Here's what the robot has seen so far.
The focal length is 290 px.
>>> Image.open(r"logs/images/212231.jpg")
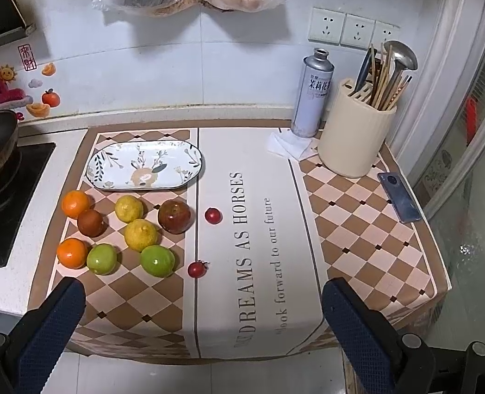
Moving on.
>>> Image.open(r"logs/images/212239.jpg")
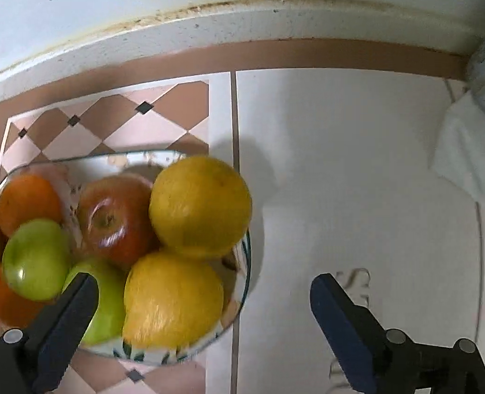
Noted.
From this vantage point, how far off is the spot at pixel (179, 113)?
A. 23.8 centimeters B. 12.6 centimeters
A. 23.8 centimeters
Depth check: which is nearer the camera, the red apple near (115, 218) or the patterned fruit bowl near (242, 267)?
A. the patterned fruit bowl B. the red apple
B. the red apple
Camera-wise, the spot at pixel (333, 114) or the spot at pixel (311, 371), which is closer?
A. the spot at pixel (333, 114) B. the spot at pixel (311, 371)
B. the spot at pixel (311, 371)
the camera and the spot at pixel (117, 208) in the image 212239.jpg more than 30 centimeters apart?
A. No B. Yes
A. No
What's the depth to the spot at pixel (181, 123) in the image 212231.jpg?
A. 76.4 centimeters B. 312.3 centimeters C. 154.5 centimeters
A. 76.4 centimeters
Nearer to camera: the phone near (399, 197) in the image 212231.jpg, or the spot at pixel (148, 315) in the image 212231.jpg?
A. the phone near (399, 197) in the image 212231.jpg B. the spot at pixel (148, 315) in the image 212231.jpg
B. the spot at pixel (148, 315) in the image 212231.jpg
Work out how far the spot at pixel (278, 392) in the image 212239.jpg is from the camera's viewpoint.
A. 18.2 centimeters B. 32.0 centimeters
A. 18.2 centimeters
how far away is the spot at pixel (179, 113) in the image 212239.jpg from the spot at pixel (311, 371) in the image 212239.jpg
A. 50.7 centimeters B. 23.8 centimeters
B. 23.8 centimeters
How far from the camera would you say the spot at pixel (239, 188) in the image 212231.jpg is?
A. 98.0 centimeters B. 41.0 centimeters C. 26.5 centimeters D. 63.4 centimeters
D. 63.4 centimeters
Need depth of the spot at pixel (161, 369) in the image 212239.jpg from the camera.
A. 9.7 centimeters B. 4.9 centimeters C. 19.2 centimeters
C. 19.2 centimeters
